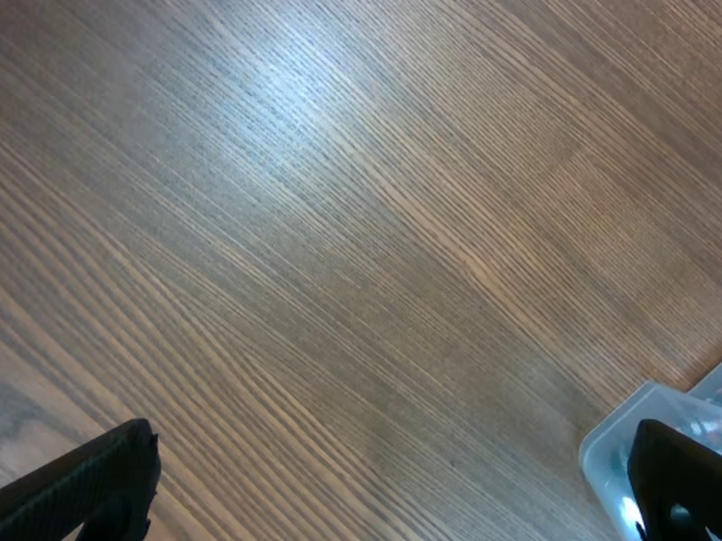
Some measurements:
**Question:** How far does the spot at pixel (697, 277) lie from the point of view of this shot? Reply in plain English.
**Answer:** Depth: 27.3 centimetres.

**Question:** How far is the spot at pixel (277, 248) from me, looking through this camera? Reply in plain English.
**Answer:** 29.0 centimetres or so.

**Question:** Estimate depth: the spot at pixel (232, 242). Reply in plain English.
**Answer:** Around 29.2 centimetres.

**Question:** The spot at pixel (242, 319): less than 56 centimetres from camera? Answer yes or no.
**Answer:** yes

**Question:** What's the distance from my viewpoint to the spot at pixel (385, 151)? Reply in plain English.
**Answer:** Roughly 28.1 centimetres from the viewpoint.

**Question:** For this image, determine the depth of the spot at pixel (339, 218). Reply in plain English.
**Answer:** Roughly 28.6 centimetres.

